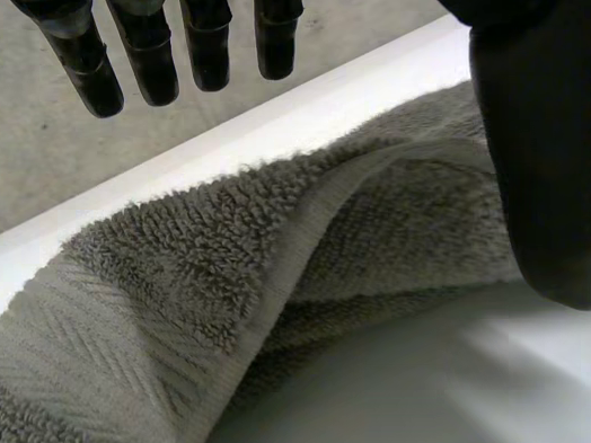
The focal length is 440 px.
Query: From where this photo was taken, how far away is the spot at pixel (111, 21)?
A) 0.31 metres B) 0.59 metres C) 1.12 metres
Result: B
Query: From where this photo was taken, how far away is the spot at pixel (166, 150)?
A) 1.38 metres B) 0.66 metres C) 1.99 metres D) 0.95 metres
Result: B
Query: From where this photo was taken, how far away is the spot at pixel (380, 70)?
A) 0.29 metres B) 0.60 metres
Result: B
Query: From where this photo was taken, how far away is the spot at pixel (6, 53)?
A) 0.36 metres B) 0.55 metres
Result: B
